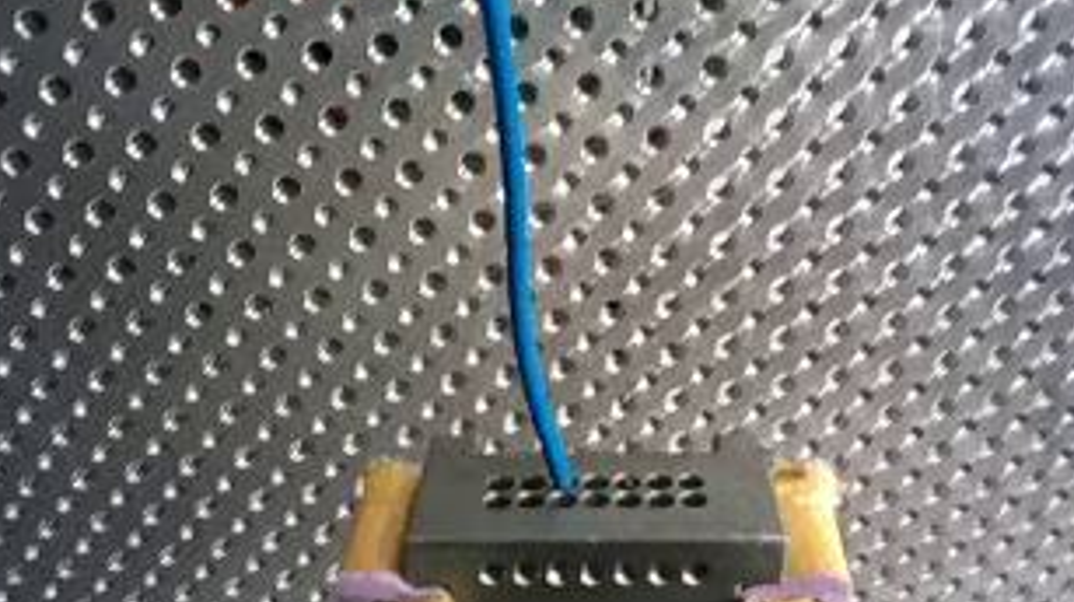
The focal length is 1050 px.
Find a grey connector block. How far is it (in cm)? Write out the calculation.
Location: (592, 551)
Endpoints: (407, 533), (781, 529)
Apparent size = √((781 - 407)² + (533 - 529)²) = 374 px
Physical size ≈ 4.0 cm
Depth = focal length × physical size / apparent size = 1050 × 4.0 / 374 = 11.2 cm
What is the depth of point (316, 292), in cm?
36.3
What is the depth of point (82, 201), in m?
0.337
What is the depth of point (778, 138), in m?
0.342
